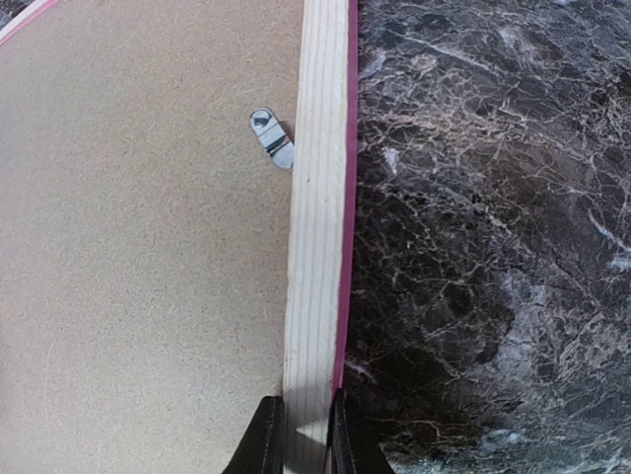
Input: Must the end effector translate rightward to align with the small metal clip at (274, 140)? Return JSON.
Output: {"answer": false}
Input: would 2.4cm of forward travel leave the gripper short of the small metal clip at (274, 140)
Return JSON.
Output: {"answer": true}
